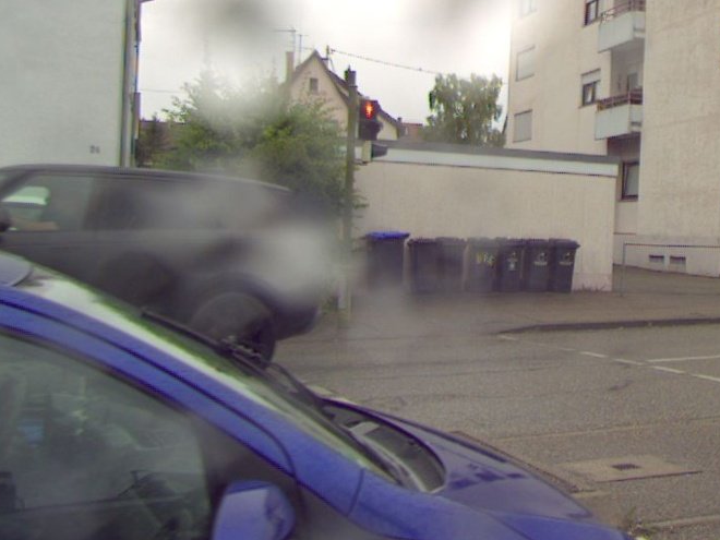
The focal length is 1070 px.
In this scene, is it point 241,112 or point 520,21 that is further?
point 520,21

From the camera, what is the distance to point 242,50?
58.5 ft

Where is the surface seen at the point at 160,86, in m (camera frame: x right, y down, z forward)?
(-3.69, -3.34, 20.71)

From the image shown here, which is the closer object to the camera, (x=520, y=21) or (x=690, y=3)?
(x=690, y=3)

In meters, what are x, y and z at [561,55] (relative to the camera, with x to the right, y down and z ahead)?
(7.30, -7.52, 38.12)

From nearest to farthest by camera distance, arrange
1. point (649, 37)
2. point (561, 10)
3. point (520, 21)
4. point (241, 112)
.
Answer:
point (241, 112), point (649, 37), point (561, 10), point (520, 21)

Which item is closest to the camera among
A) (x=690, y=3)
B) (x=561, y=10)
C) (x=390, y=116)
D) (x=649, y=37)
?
(x=690, y=3)

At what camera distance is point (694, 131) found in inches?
1117

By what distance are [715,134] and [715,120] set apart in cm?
35

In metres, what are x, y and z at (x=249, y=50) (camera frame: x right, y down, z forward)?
(-1.76, -3.45, 17.76)

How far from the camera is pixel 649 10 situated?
1225 inches

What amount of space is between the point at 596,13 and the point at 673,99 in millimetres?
5767

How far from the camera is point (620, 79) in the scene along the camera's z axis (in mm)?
34407

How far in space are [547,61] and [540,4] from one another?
7.37 metres

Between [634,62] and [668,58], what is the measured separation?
350 cm

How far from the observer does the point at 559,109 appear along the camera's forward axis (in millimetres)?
38153

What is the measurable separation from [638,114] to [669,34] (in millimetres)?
2686

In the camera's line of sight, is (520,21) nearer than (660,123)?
No

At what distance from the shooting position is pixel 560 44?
1502 inches

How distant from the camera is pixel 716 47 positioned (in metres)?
6.54

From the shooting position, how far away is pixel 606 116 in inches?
1298

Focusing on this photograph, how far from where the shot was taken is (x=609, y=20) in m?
32.9

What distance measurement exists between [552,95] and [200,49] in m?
30.0
